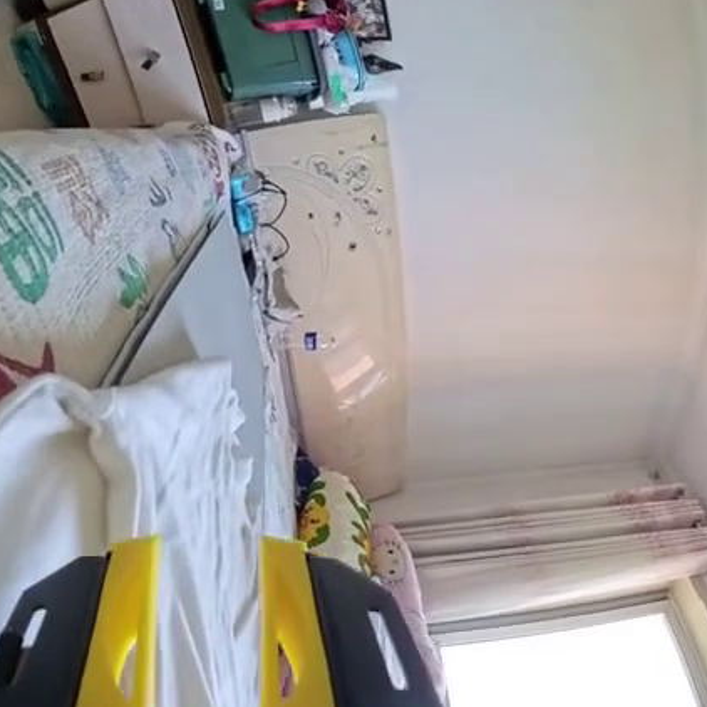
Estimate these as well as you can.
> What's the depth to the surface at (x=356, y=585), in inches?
3.7 in
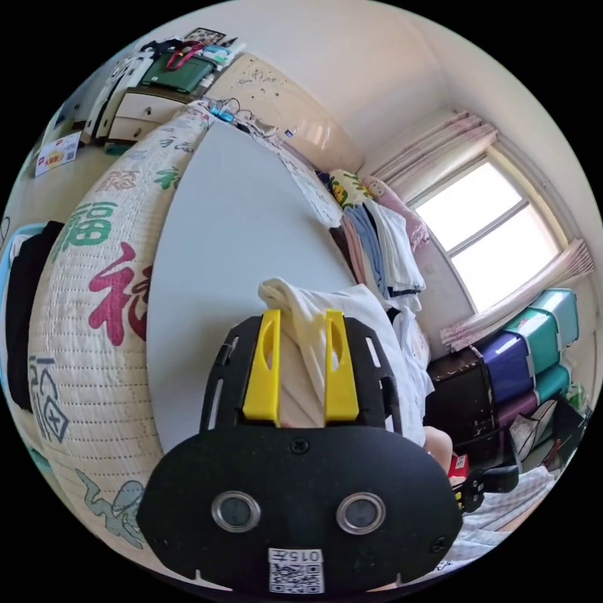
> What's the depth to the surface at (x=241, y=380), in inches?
2.8 in
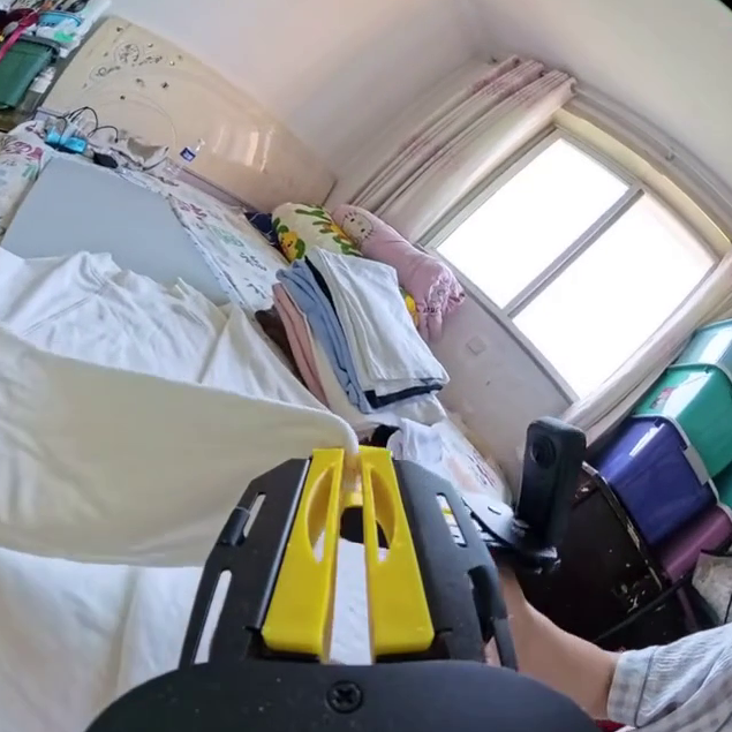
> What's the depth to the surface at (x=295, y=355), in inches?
22.2 in
